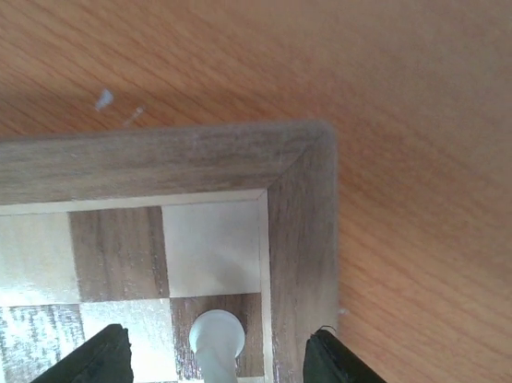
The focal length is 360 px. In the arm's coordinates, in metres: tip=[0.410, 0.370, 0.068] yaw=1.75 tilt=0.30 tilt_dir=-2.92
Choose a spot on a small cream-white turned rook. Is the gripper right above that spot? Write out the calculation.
Small cream-white turned rook: pixel (218, 336)
Spot straight below the gripper: (222, 321)
Gap right in the picture ≈ -0.001 m
Gap up in the picture ≈ -0.004 m
Picture right, in the arm's axes = (cos(yaw), sin(yaw)) = (cos(1.75), sin(1.75)) = (-0.178, 0.984)
Picture up, in the arm's axes = (-sin(yaw), cos(yaw)) = (-0.984, -0.178)
Move = gap right × picture right + gap up × picture up = -0.001 × (-0.178, 0.984) + (-0.004) × (-0.984, -0.178) = (0.004, 0.000) m
New position = tip + move = (0.410, 0.370) + (0.004, 0.000) = (0.414, 0.370) m
Length of the move = √(0.004² + 0.000²) = 0.004 m
Lined up (within 0.02 m)? 0.004 < 0.02, so yes
